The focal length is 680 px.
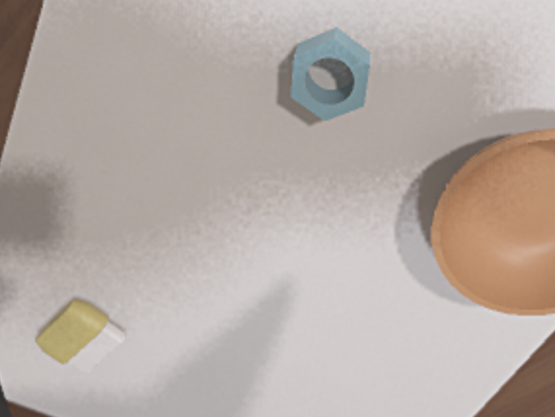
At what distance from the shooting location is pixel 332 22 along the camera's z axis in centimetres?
23.7

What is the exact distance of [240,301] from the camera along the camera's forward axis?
0.307 metres

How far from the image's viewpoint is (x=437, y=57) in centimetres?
23.8

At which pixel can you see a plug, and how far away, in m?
(78, 336), 0.314 m

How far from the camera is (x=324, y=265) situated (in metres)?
0.291

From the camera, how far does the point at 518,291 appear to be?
26.4 centimetres

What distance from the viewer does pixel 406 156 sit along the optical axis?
0.850ft

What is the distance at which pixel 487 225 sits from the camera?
26.5 centimetres

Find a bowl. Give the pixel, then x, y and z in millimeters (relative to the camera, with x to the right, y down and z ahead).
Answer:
[544,223], at (105, 6, 261)

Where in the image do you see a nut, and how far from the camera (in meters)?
[324, 96], 0.243 meters
